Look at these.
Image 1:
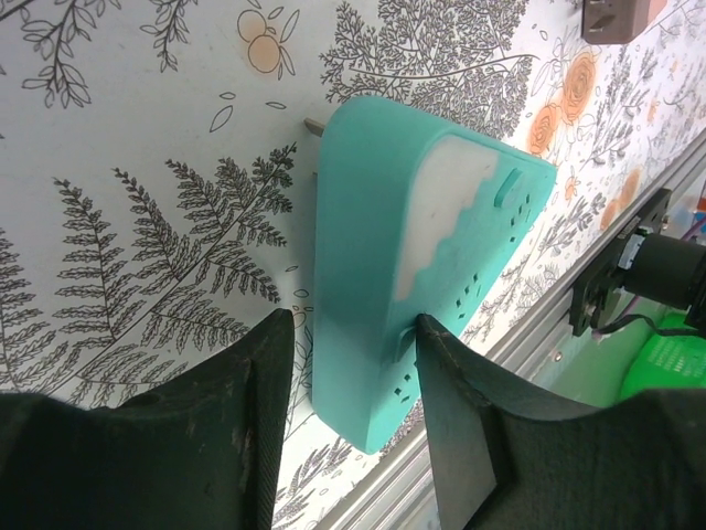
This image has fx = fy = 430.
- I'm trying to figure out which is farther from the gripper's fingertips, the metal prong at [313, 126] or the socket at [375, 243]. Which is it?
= metal prong
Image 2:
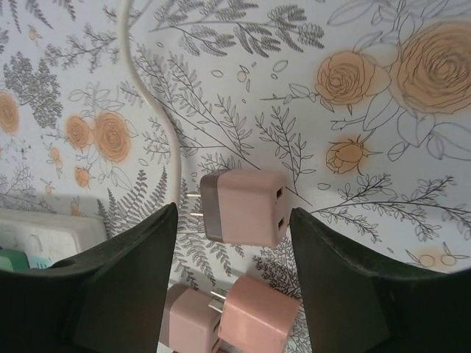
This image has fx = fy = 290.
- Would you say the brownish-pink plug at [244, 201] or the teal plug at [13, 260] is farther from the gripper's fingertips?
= teal plug
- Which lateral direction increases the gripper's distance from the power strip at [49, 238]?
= right
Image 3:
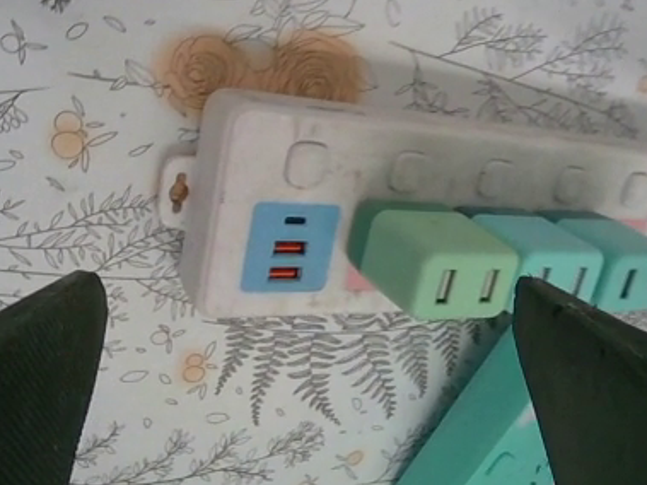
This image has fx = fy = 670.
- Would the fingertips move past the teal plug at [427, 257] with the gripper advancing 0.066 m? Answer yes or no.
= Yes.
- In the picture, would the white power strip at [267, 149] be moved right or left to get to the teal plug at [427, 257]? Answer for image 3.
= right
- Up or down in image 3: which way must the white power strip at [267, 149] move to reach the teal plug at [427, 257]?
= down
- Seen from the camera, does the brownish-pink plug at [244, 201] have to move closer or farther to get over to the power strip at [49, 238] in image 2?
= farther
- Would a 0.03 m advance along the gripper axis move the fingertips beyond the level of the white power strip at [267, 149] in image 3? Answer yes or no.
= No.
